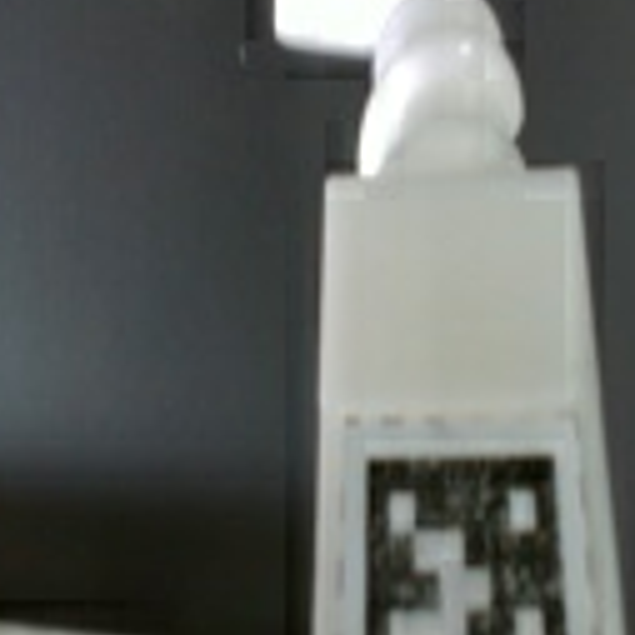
Q: How much distance separates the camera from point (187, 297) (cm)? A rough figure will do. Write numbers in words.
A: Eighteen centimetres.
Q: When you look at this photo, can you tell me which of the two, point (307, 222) or point (292, 22), is positioned farther away from the camera that took it?
A: Point (307, 222).
Q: Find the depth of point (257, 12). In cm, please. A rough figure will do. Write numbers in words.
A: Eighteen centimetres.
Q: What's the depth of point (57, 262) in this frame (cm)? A rough figure will do. Write numbers in words.
A: Eighteen centimetres.
Q: How far is point (132, 532) from where the picture was taken (cm)? A rough figure will do. Write numbers in words.
A: Nineteen centimetres.
